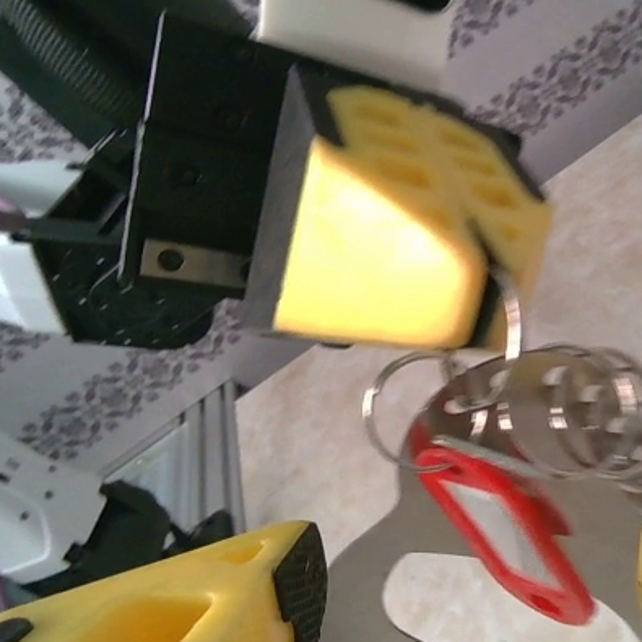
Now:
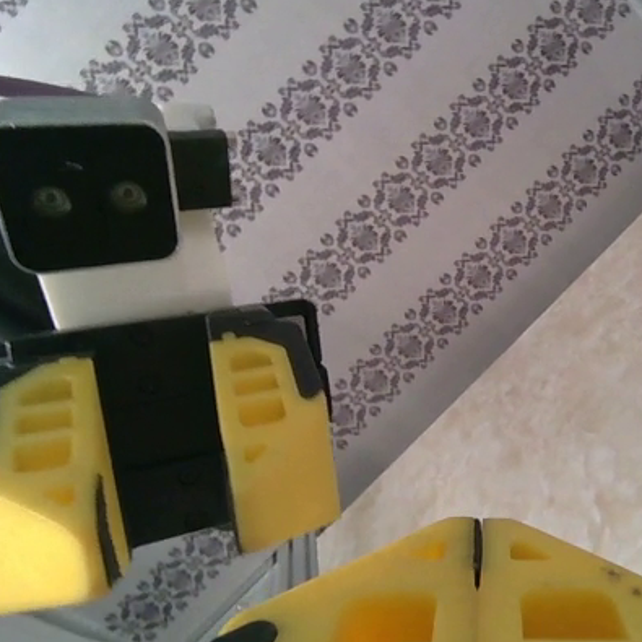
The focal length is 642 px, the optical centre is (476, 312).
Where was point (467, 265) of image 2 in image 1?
hidden
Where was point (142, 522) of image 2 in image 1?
moved
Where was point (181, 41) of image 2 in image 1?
out of view
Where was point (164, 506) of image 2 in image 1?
moved
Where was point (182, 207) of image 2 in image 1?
moved
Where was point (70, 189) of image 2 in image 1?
moved
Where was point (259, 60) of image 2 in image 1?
out of view
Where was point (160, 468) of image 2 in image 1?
moved
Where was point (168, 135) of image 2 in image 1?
moved
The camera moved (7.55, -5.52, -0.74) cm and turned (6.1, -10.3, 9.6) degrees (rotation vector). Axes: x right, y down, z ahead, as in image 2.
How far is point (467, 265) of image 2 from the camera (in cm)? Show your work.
In image 1: hidden, so can't triangulate
Depth by eye ≈ 76.8 cm
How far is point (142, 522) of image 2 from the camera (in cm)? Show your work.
In image 1: it moved, so can't triangulate
Depth by eye ≈ 19.1 cm
